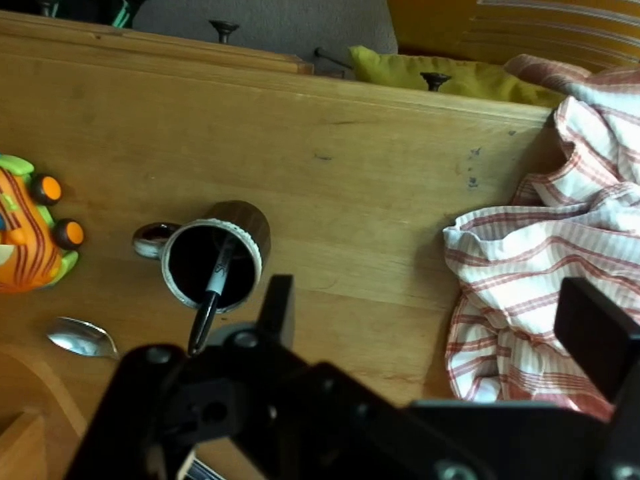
the spoon estimated length ... 0.06 meters
the dark cup located at (253,227) ↔ the spoon located at (82,337) distance ... 0.23 meters
depth order the dark cup vs the spoon - farther ... The spoon
distance from camera to the toy car ... 0.40 meters
